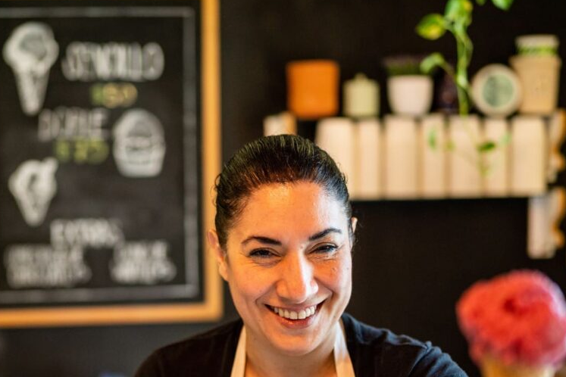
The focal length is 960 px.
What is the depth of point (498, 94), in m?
3.34
